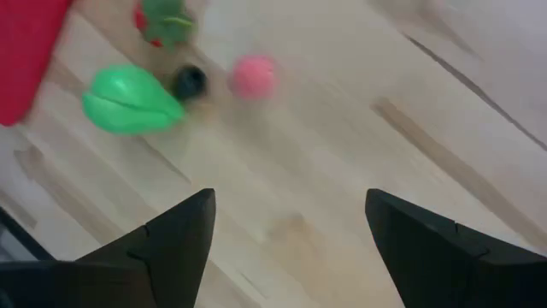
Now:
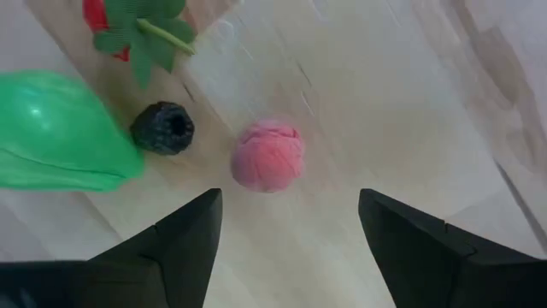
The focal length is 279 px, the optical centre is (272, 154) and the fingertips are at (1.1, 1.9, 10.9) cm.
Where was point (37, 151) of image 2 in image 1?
[125, 99]
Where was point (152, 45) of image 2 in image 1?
[171, 33]
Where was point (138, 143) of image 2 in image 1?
[178, 96]
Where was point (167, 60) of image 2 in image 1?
[183, 40]
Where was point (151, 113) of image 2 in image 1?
[180, 73]
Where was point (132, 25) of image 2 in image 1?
[160, 23]
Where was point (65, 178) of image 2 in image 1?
[142, 118]
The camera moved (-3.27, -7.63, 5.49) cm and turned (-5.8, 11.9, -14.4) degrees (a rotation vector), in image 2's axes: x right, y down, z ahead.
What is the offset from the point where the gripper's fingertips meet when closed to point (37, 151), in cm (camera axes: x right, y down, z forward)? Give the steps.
In image 1: (125, 99)
Lens distortion: small
Without the rotation = (125, 99) rotated by (5.8, -11.9, 14.4) degrees = (61, 9)
Disparity in y = 9 - 151 = -142 px
Pixels from centre = 9 - 154 = -145 px
Depth = (focal length * move down - pixels from centre * move ahead) / disparity = (279 * (-7.63) - (-145) * 5.49) / (-142) = (-2128.77 - (-796.05)) / (-142) = -1332.72 / (-142) = 9.4 cm
Right of the camera = (x - centre x) * depth / focal length = (37 - 272) * 9.4 / 279 = -7.9 cm
Down from the camera = (y - centre y) * depth / focal length = (151 - 154) * 9.4 / 279 = -0.1 cm
Offset = (right, down, depth) - fingertips = (-7.9, -0.1, 9.4) - (1.1, 1.9, 10.9) = (-9.0, -2.0, -1.5) cm
If I closed now, would that point be between the fingertips? no
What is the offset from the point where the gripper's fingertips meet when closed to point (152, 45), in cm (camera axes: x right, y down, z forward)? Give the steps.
In image 1: (171, 33)
Lens distortion: small
Without the rotation = (171, 33) rotated by (5.8, -11.9, 14.4) degrees = (135, -49)
Disparity in y = -49 - 45 = -94 px
Pixels from centre = -49 - 154 = -203 px
Depth = (focal length * move down - pixels from centre * move ahead) / disparity = (279 * (-7.63) - (-203) * 5.49) / (-94) = (-2128.77 - (-1114.47)) / (-94) = -1014.3 / (-94) = 10.8 cm
Right of the camera = (x - centre x) * depth / focal length = (152 - 272) * 10.8 / 279 = -4.6 cm
Down from the camera = (y - centre y) * depth / focal length = (45 - 154) * 10.8 / 279 = -4.2 cm
Offset = (right, down, depth) - fingertips = (-4.6, -4.2, 10.8) - (1.1, 1.9, 10.9) = (-5.7, -6.1, -0.1) cm
If I closed now, would that point be between the fingertips? no
